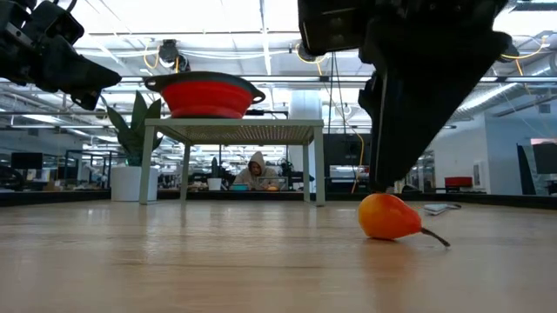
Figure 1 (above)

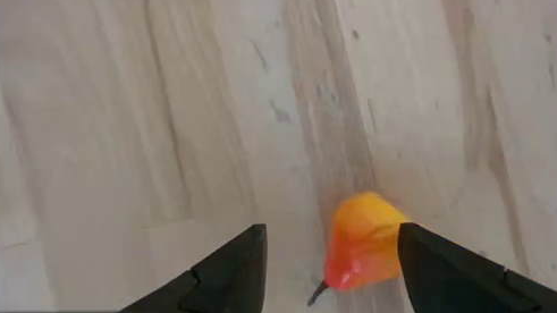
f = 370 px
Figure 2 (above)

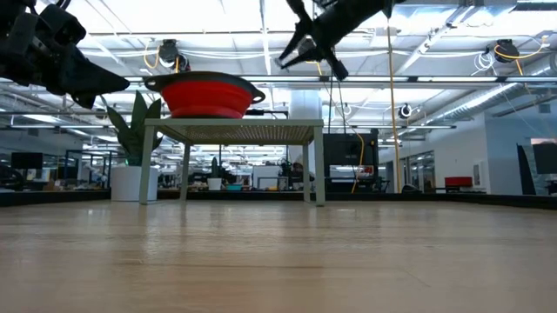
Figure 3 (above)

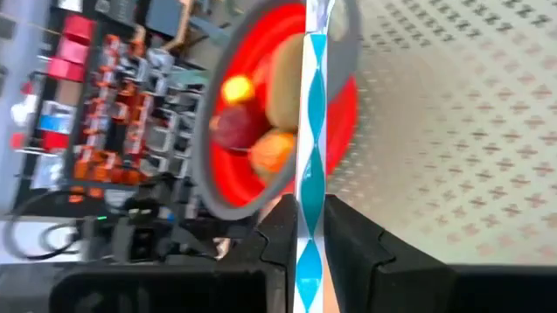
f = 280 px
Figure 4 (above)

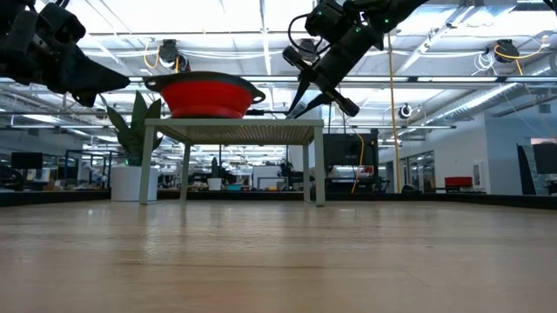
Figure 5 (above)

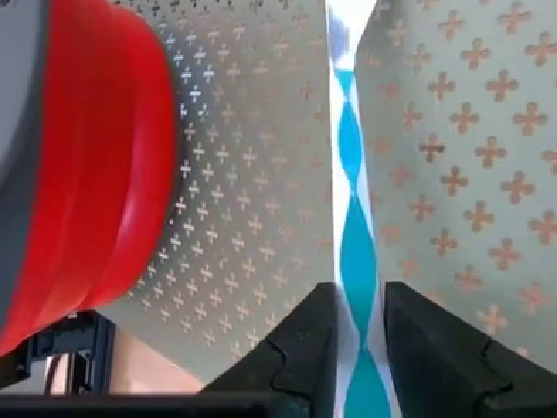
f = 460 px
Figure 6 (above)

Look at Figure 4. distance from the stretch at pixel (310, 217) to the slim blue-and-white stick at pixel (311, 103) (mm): 40
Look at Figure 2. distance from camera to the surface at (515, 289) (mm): 61
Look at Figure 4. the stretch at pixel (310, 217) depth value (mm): 96
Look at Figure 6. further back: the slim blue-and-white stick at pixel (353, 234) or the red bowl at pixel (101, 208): red bowl
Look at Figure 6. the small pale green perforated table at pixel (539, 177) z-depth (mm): 99
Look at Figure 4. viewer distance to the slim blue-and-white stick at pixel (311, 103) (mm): 101
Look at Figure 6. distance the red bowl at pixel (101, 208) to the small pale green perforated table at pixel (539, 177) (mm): 132
